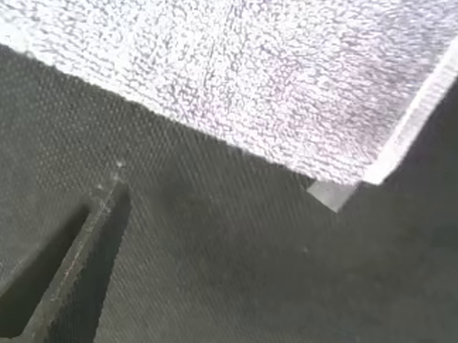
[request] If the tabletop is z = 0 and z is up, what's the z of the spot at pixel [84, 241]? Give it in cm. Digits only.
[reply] 4.8
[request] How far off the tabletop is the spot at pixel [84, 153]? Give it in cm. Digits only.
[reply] 0.0
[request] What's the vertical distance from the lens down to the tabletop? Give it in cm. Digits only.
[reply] 12.6
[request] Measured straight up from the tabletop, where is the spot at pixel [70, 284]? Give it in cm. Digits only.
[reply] 6.1
